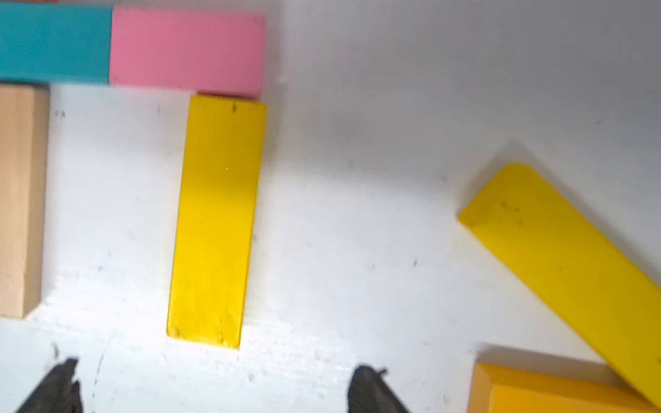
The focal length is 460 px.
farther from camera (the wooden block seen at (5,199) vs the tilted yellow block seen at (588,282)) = The tilted yellow block.
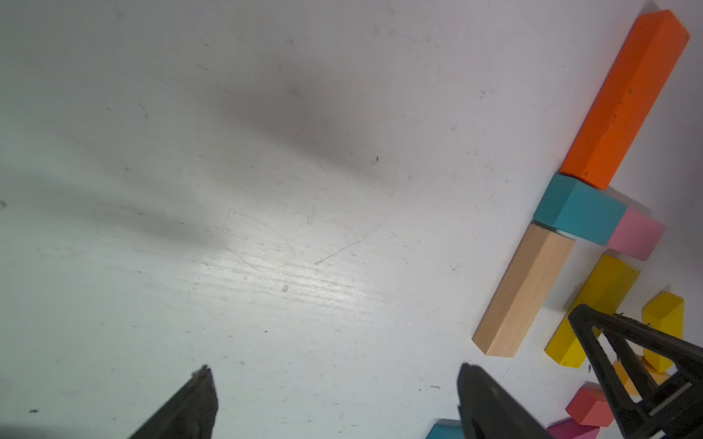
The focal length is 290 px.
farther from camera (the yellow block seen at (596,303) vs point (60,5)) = The yellow block seen at (596,303).
